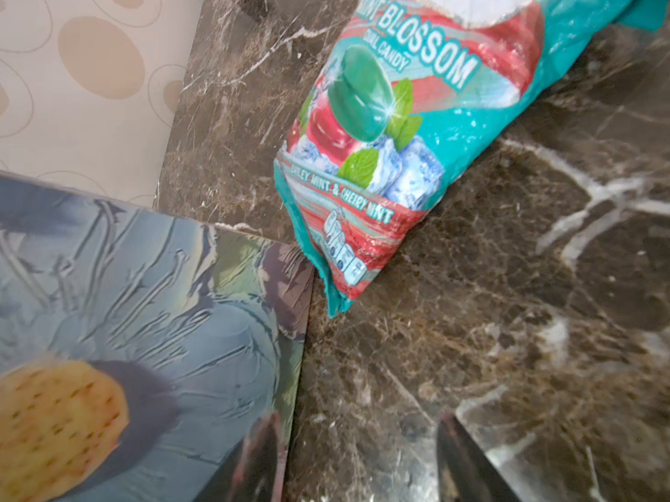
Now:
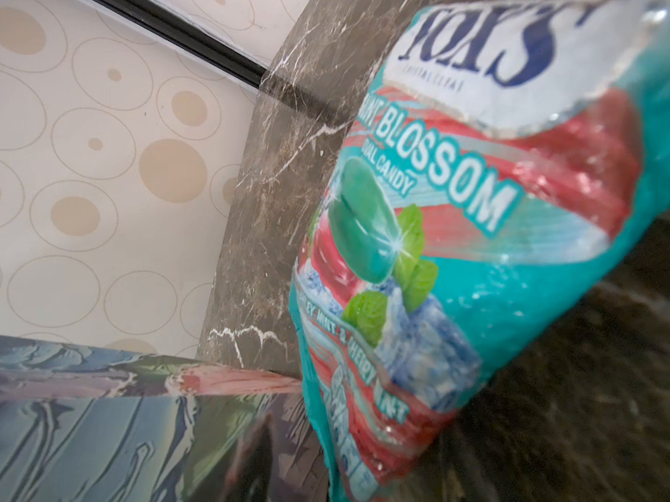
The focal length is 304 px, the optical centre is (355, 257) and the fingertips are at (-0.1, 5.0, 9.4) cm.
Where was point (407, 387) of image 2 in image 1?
[394, 198]
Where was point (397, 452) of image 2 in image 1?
[382, 243]
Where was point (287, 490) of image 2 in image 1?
[283, 307]
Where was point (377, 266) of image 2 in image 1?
[372, 129]
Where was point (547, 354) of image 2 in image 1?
[476, 189]
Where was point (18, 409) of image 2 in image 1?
[84, 201]
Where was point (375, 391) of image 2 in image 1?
[368, 210]
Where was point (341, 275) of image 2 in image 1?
[339, 141]
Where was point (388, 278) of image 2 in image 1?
[380, 136]
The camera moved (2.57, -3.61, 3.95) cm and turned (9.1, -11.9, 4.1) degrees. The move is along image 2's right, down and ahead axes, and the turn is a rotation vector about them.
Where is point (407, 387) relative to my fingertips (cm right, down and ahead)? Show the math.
In image 1: (394, 198)
Lens distortion: small, but non-square pixels can throw off triangulation
Depth by eye ≈ 7.9 cm
Right of the camera ≈ 1.4 cm
Down from the camera ≈ 3.2 cm
From the fingertips = (right, down, depth) - fingertips = (1.4, 3.2, 7.9) - (-0.1, 5.0, 9.4) = (1.5, -1.8, -1.5) cm
If I closed now, would that point be between the fingertips? no
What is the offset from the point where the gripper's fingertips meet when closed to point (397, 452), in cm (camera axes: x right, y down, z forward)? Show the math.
In image 1: (382, 243)
Lens distortion: small
Without the rotation = (382, 243) rotated by (-9.1, 11.9, -4.1) degrees = (449, 288)
Parallax in y = 288 - 452 = -164 px
Pixels from centre = 288 - 257 = 31 px
Depth = (focal length × move down - pixels from centre × move ahead) / parallax = (304 × (-3.61) - 31 × 3.95) / (-164) = (-1097.44 - 122.45) / (-164) = -1219.89 / (-164) = 7.4 cm
Right of the camera ≈ 1.0 cm
Down from the camera ≈ 4.5 cm
From the fingertips = (right, down, depth) - fingertips = (1.0, 4.5, 7.4) - (-0.1, 5.0, 9.4) = (1.1, -0.5, -2.0) cm
If I closed now, would that point be between the fingertips? maybe
